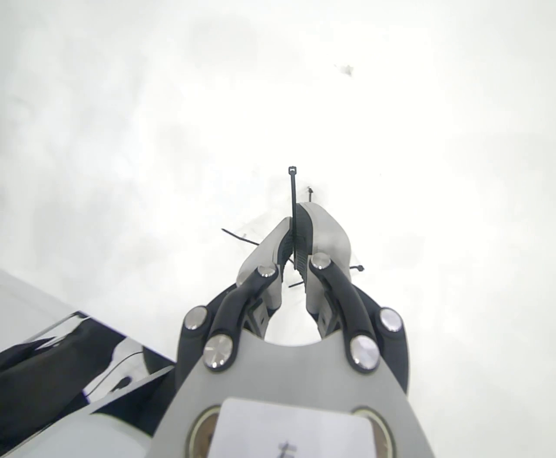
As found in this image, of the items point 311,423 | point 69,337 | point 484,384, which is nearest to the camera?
point 311,423

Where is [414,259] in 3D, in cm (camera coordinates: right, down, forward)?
(12.9, 4.8, 20.7)

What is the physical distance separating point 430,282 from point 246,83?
0.29 meters

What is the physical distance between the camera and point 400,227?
8.10 inches

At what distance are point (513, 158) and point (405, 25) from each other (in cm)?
16.2

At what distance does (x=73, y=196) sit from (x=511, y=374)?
22.24 inches

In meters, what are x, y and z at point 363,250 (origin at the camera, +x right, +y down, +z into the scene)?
(0.076, 0.040, 0.214)

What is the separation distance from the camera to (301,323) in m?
0.23

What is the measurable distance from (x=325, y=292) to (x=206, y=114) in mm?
234

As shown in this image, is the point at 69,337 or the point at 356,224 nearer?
the point at 356,224

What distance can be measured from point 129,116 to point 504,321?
0.48m

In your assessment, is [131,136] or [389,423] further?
[131,136]

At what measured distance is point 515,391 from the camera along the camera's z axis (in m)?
0.21

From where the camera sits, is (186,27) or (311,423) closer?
(311,423)

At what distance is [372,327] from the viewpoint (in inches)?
2.57

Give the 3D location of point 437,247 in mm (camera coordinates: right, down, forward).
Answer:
(150, 35, 203)

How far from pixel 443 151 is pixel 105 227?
0.41 metres

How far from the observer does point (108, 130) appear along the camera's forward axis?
0.24 meters

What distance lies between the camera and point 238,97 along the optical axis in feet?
0.70

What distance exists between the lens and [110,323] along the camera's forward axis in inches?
10.91

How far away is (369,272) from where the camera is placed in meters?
0.21

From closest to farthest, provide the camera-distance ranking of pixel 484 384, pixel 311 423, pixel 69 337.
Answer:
pixel 311 423 < pixel 484 384 < pixel 69 337

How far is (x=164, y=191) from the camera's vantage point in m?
0.24
